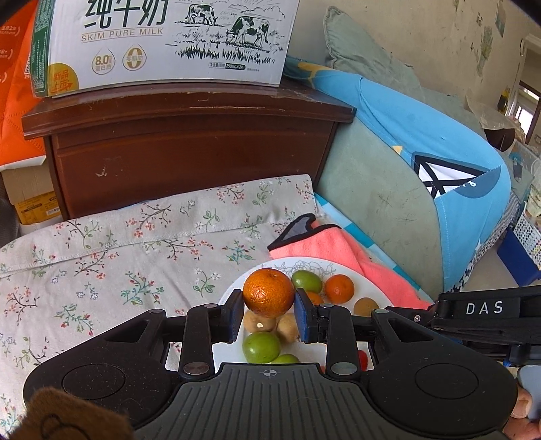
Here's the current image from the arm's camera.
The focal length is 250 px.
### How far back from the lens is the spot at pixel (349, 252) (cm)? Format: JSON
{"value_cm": 30.9}

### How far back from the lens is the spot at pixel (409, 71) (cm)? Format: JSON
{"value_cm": 75.7}

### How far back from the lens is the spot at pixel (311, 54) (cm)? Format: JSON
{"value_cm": 59.3}

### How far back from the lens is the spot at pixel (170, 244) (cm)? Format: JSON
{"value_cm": 30.3}

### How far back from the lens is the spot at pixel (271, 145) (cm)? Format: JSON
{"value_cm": 36.9}

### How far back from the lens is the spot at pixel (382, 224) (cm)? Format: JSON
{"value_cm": 39.3}

